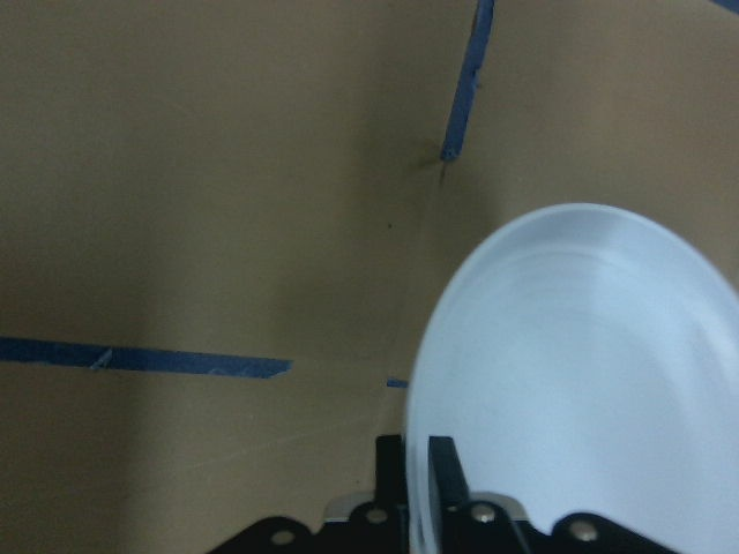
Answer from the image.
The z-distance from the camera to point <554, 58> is 273 mm.
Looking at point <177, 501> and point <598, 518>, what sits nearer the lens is point <598, 518>.
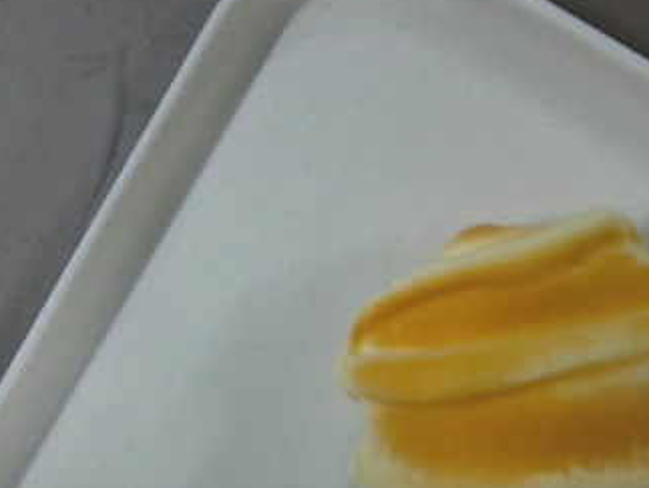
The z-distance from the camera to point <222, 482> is 200 mm.
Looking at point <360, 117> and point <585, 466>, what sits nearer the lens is point <585, 466>.
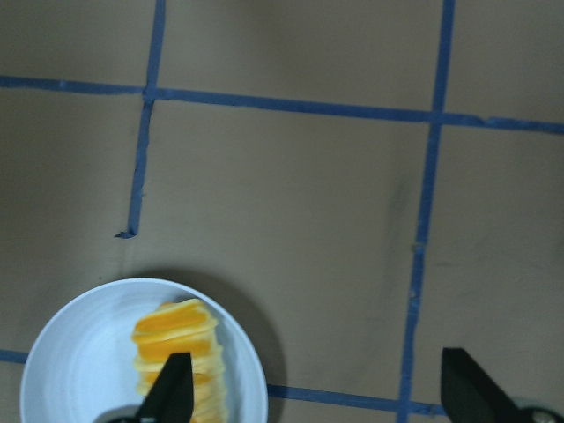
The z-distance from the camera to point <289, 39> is 375 mm.
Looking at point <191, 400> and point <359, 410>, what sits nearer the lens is point <191, 400>.
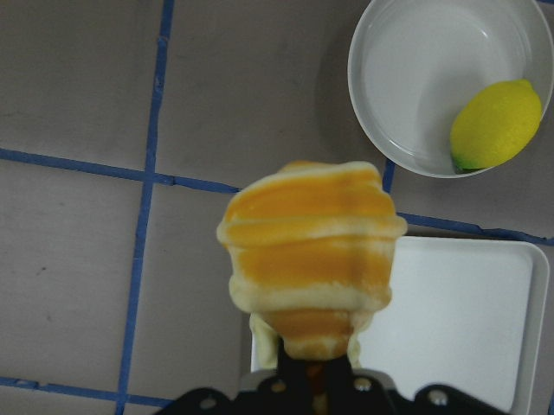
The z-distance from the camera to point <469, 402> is 103 mm.
